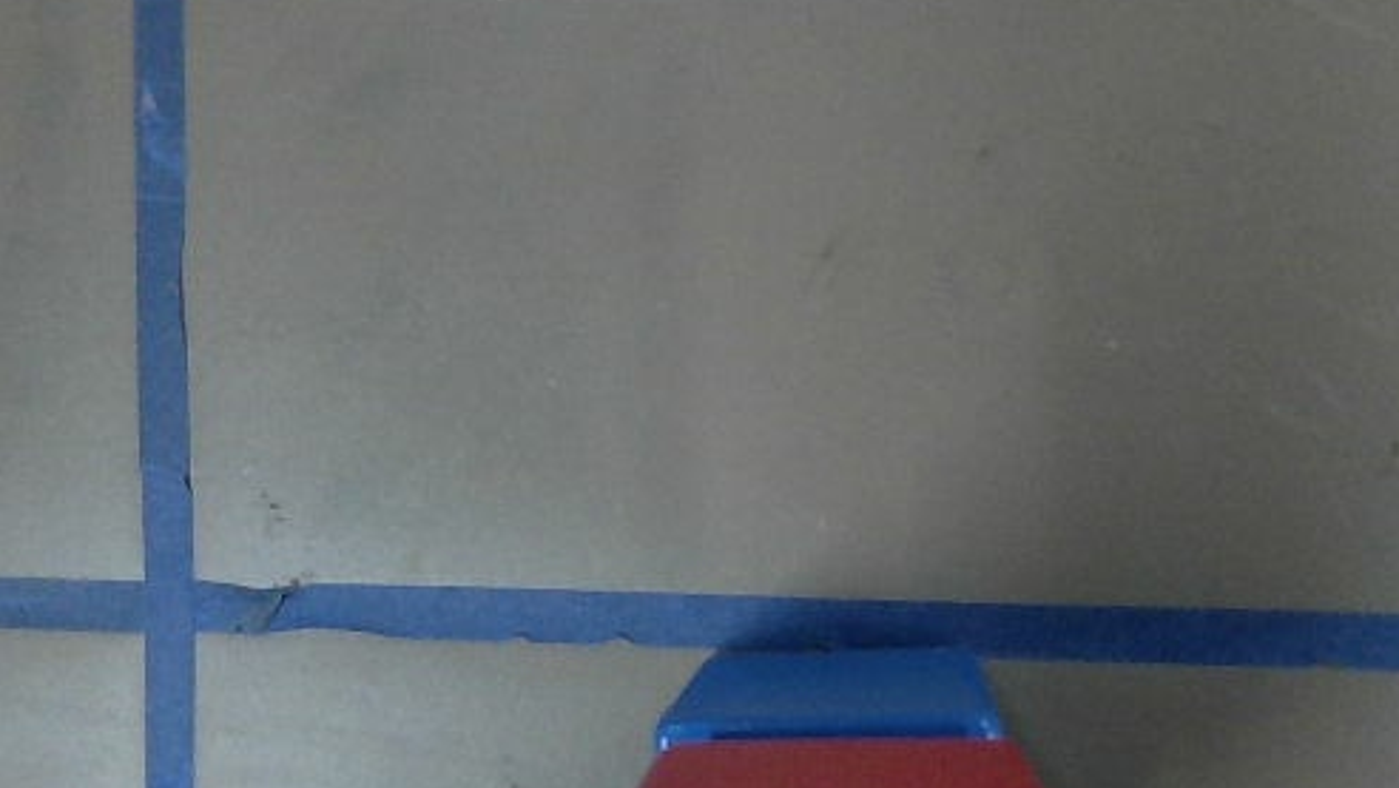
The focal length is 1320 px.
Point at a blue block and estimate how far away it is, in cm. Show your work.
Pixel: (899, 692)
Edge pixels: (679, 702), (989, 691)
Apparent size = sqrt((989 - 679)**2 + (702 - 691)**2) = 310 px
Real size ~ 4.7 cm
Depth = focal length * real size / apparent size = 1320 * 4.7 / 310 = 20.0 cm
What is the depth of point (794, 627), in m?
0.237
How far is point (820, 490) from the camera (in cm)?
23.5
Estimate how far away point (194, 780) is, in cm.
25.2
